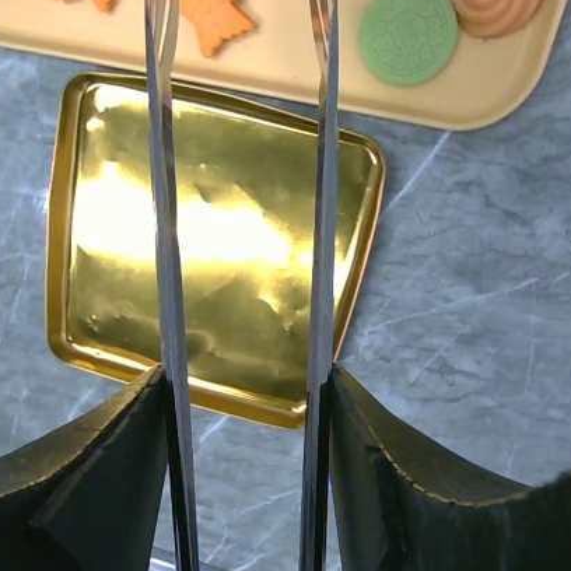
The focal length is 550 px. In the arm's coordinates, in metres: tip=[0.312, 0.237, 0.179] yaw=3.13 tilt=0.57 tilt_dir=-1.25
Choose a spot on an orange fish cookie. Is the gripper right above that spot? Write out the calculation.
Orange fish cookie: at (210, 11)
Spot straight below the gripper: (322, 246)
Error right in the picture ≈ -0.054 m
Error up in the picture ≈ 0.115 m
Picture right, in the arm's axes = (cos(yaw), sin(yaw)) = (cos(3.13), sin(3.13)) = (-1.000, 0.012)
Picture up, in the arm's axes = (-sin(yaw), cos(yaw)) = (-0.012, -1.000)
Move = error right · picture right + error up · picture up = -0.054 · (-1.000, 0.012) + 0.115 · (-0.012, -1.000) = (0.053, -0.116) m
Target = tip + move = (0.312, 0.237) + (0.053, -0.116) = (0.365, 0.121) m
Distance to move = √(0.053² + (-0.116)²) = 0.128 m
Lined up (within 0.02 m)? 0.128 ≥ 0.02, so no
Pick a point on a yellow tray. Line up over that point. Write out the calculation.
Yellow tray: at (245, 153)
Spot straight below the gripper: (322, 246)
Error right in the picture ≈ -0.042 m
Error up in the picture ≈ 0.050 m
Picture right, in the arm's axes = (cos(yaw), sin(yaw)) = (cos(3.13), sin(3.13)) = (-1.000, 0.012)
Picture up, in the arm's axes = (-sin(yaw), cos(yaw)) = (-0.012, -1.000)
Move = error right · picture right + error up · picture up = -0.042 · (-1.000, 0.012) + 0.050 · (-0.012, -1.000) = (0.041, -0.051) m
Target = tip + move = (0.312, 0.237) + (0.041, -0.051) = (0.353, 0.186) m
Distance to move = √(0.041² + (-0.051)²) = 0.065 m
Lined up already (within 0.02 m)? 0.065 ≥ 0.02, so no
